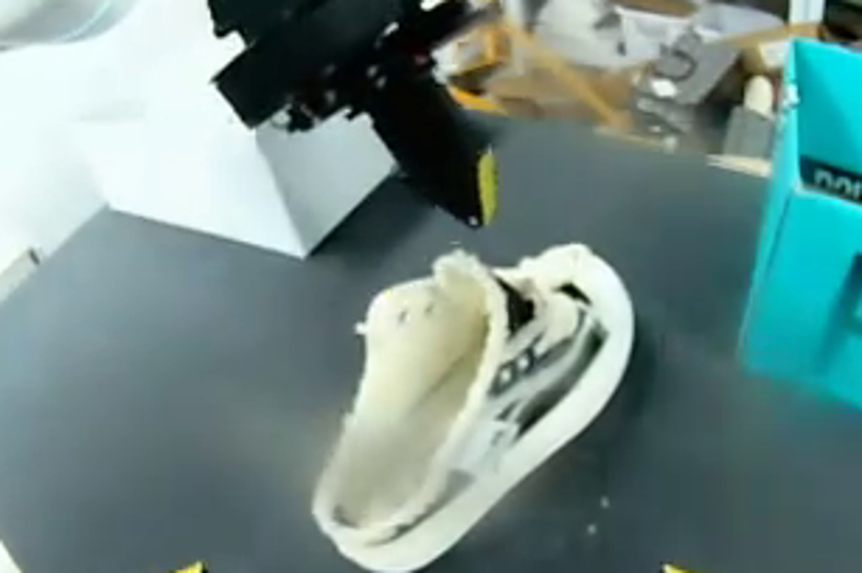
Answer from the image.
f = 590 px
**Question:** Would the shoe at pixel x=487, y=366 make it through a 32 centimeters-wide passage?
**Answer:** Yes.

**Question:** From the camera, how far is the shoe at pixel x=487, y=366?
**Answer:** 29.0 centimeters.

